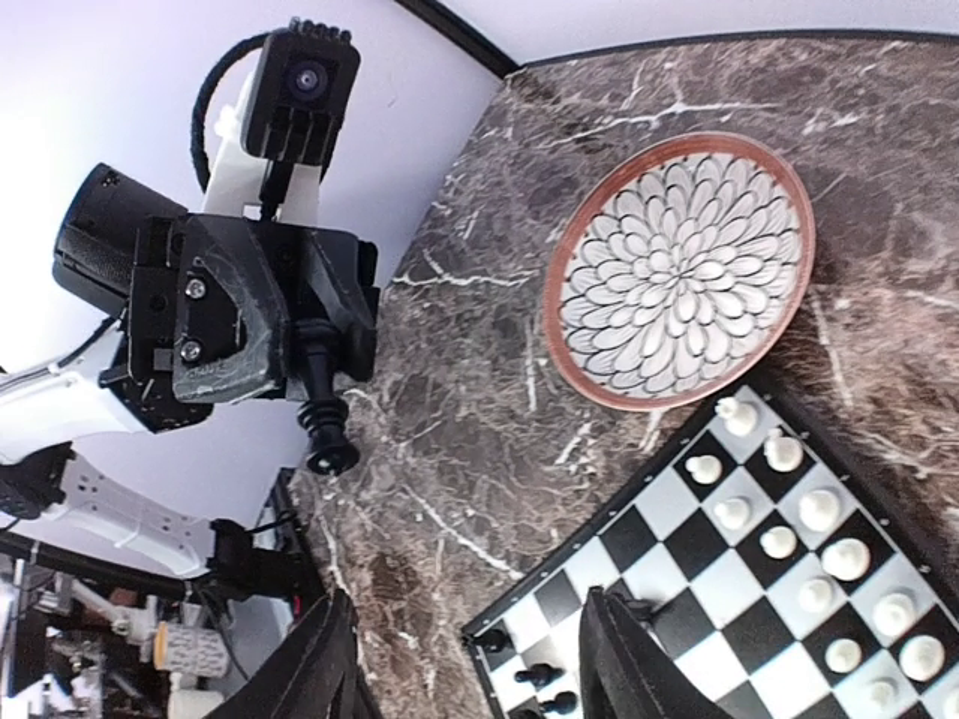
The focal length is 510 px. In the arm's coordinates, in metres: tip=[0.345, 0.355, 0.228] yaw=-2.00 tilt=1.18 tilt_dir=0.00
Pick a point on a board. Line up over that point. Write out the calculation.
Board: pixel (730, 622)
Where the gripper would land: (747, 607)
Offset right in the image ≈ -0.011 m
Offset up in the image ≈ -0.006 m
Image right, in the arm's axes = (cos(yaw), sin(yaw)) = (cos(-2.00), sin(-2.00)) = (-0.416, -0.909)
Image up, in the arm's axes = (-sin(yaw), cos(yaw)) = (0.909, -0.416)
Move = offset right * image right + offset up * image up = -0.011 * (-0.416, -0.909) + (-0.006) * (0.909, -0.416) = (-0.001, 0.012) m
Goal = tip + move = (0.345, 0.355) + (-0.001, 0.012) = (0.344, 0.367) m
Length of the move = sqrt((-0.001)^2 + 0.012^2) = 0.012 m
Lined up to begin with (within 0.02 m)? 0.012 < 0.02, so yes
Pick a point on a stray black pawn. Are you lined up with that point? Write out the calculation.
Stray black pawn: pixel (541, 674)
Where the gripper would land: (747, 607)
Offset right in the image ≈ -0.136 m
Offset up in the image ≈ -0.026 m
Image right, in the arm's axes = (cos(yaw), sin(yaw)) = (cos(-2.00), sin(-2.00)) = (-0.416, -0.909)
Image up, in the arm's axes = (-sin(yaw), cos(yaw)) = (0.909, -0.416)
Move = offset right * image right + offset up * image up = -0.136 * (-0.416, -0.909) + (-0.026) * (0.909, -0.416) = (0.033, 0.134) m
Goal = tip + move = (0.345, 0.355) + (0.033, 0.134) = (0.378, 0.489) m
Length of the move = sqrt(0.033^2 + 0.134^2) = 0.138 m
Lined up (within 0.02 m)? 0.138 >= 0.02, so no
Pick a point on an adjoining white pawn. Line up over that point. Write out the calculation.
Adjoining white pawn: pixel (740, 418)
Where the gripper would land: (747, 607)
Offset right in the image ≈ 0.016 m
Offset up in the image ≈ 0.099 m
Image right, in the arm's axes = (cos(yaw), sin(yaw)) = (cos(-2.00), sin(-2.00)) = (-0.416, -0.909)
Image up, in the arm's axes = (-sin(yaw), cos(yaw)) = (0.909, -0.416)
Move = offset right * image right + offset up * image up = 0.016 * (-0.416, -0.909) + 0.099 * (0.909, -0.416) = (0.083, -0.056) m
Goal = tip + move = (0.345, 0.355) + (0.083, -0.056) = (0.428, 0.299) m
Length of the move = sqrt(0.083^2 + (-0.056)^2) = 0.100 m
Lined up to begin with (within 0.02 m)? 0.100 >= 0.02, so no
